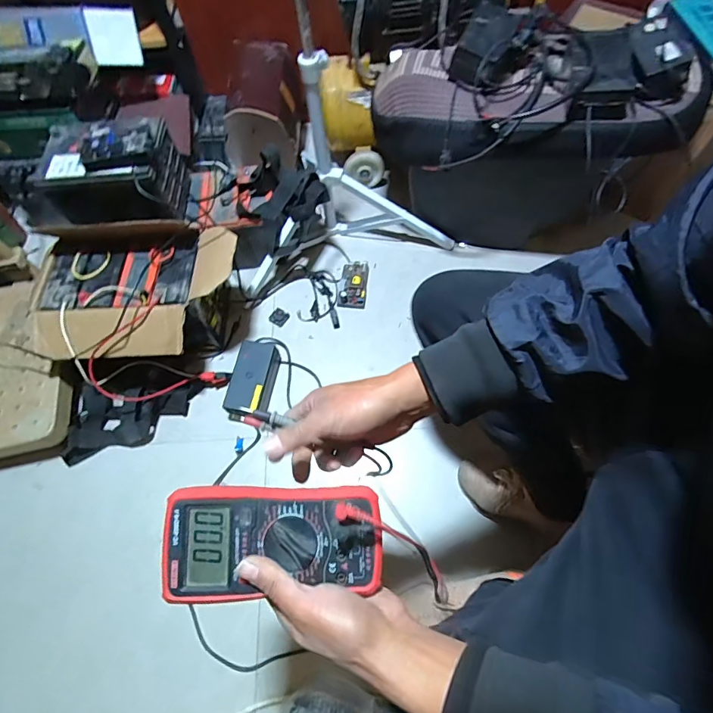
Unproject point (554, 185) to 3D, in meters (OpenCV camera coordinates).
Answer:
(0.404, -0.349, 0.862)

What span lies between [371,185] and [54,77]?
0.729 meters

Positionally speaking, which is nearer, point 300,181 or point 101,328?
point 101,328

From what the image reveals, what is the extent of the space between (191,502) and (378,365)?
0.696 m

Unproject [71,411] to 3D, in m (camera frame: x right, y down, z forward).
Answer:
(-0.598, 0.115, 0.885)

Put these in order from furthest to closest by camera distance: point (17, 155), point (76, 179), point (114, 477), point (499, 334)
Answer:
point (17, 155), point (114, 477), point (76, 179), point (499, 334)

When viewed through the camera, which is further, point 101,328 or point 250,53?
point 250,53

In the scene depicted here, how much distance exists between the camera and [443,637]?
1.091 ft

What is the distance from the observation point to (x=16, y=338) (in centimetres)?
91.2

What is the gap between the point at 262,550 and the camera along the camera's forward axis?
0.354 metres

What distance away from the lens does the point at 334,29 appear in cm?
119.7

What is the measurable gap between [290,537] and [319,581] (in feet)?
0.140

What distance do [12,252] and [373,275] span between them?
0.849m

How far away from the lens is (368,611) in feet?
1.094

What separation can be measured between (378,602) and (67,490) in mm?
811

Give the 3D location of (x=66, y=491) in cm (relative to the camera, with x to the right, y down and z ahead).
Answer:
(-59.9, 28.0, 87.3)

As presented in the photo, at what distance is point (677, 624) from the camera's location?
0.345 m

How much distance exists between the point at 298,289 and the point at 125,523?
0.636m

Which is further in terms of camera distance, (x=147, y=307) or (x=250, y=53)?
(x=250, y=53)

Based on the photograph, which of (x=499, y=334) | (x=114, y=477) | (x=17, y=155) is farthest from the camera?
(x=17, y=155)

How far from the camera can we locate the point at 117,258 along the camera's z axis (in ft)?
2.845

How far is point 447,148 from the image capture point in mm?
840

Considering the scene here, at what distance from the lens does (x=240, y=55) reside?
3.494ft
